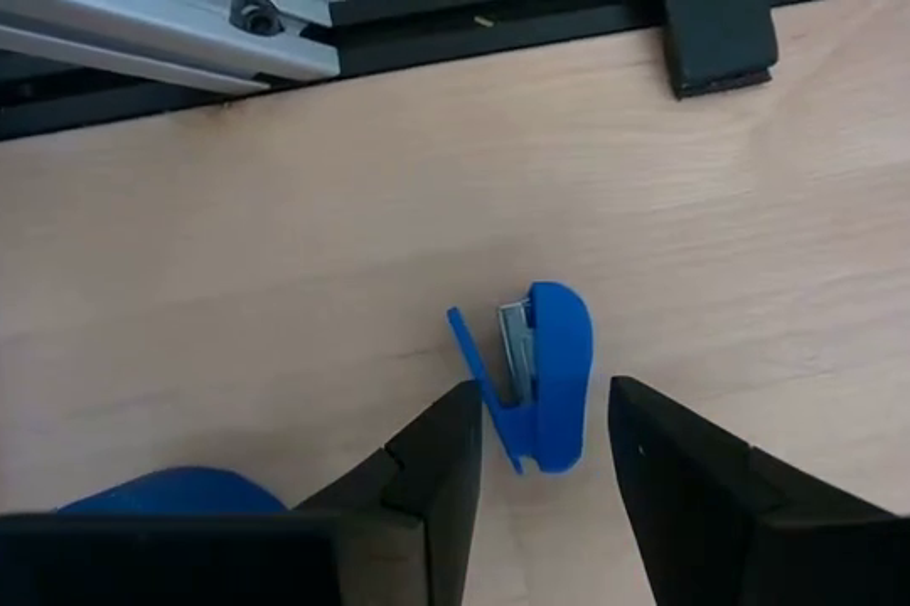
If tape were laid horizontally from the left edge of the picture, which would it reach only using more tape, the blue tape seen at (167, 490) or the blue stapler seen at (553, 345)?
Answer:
the blue stapler
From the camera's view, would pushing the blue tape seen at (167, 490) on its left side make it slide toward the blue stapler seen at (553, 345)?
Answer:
yes
